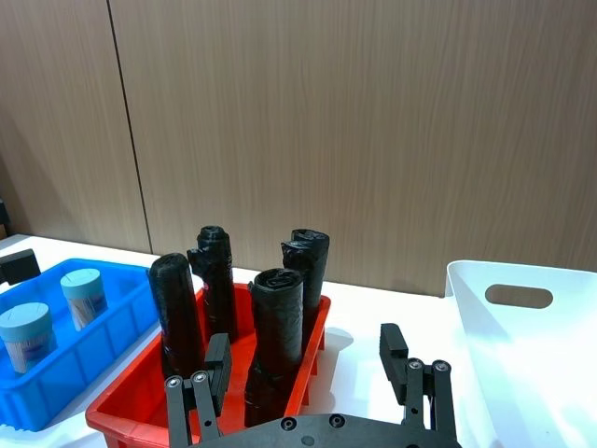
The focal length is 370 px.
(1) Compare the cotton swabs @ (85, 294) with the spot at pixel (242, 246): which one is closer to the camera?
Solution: The cotton swabs @ (85, 294)
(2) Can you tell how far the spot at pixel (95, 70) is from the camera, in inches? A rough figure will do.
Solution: 26 in
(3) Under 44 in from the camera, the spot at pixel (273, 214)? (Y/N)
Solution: Y
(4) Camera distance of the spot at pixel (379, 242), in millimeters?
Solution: 604 mm
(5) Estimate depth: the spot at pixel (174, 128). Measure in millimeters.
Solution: 644 mm
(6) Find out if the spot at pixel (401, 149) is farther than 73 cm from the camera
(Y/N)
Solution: N
